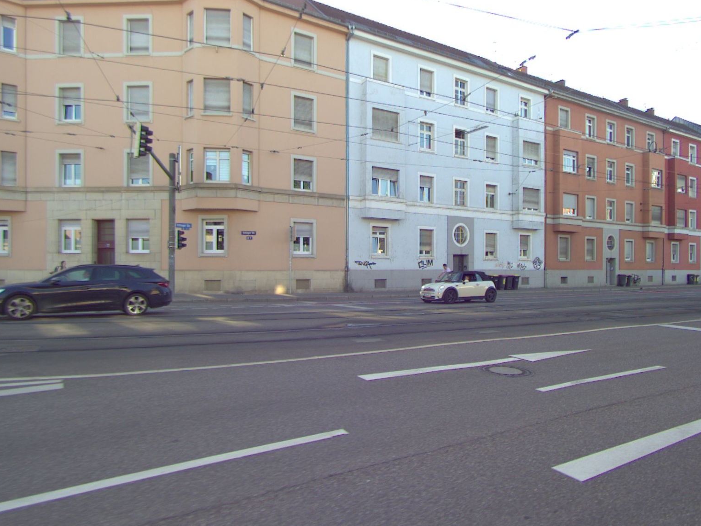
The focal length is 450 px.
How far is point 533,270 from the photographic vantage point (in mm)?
35130

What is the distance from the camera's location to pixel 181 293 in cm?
1389

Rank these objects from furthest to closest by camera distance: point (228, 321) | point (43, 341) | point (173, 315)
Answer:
point (173, 315), point (228, 321), point (43, 341)

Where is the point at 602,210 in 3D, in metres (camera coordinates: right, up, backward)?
(22.39, 4.46, -39.80)

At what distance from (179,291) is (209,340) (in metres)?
6.33

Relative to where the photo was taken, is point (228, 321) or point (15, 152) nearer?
point (228, 321)

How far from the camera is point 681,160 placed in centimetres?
4579

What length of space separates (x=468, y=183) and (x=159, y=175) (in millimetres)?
19807

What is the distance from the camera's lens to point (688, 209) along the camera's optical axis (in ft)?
158

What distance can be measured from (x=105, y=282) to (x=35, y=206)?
15494 millimetres

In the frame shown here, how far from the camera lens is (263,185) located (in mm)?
24111

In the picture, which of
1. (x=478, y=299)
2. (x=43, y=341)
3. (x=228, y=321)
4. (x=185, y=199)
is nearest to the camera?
(x=43, y=341)

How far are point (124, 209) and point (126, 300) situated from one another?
12.7m

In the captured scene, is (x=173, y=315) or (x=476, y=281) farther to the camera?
(x=476, y=281)

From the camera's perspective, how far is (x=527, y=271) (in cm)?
3474

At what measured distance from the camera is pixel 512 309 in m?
14.6

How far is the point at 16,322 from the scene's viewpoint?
33.8 ft

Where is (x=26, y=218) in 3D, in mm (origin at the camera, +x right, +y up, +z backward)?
(-17116, 2254, -24322)

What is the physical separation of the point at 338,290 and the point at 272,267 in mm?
3814

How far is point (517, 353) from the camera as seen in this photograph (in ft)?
24.4

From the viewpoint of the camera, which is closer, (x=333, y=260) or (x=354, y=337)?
(x=354, y=337)

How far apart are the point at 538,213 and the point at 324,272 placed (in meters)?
18.5

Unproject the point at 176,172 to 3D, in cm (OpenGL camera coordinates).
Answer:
(-764, 378, -2000)
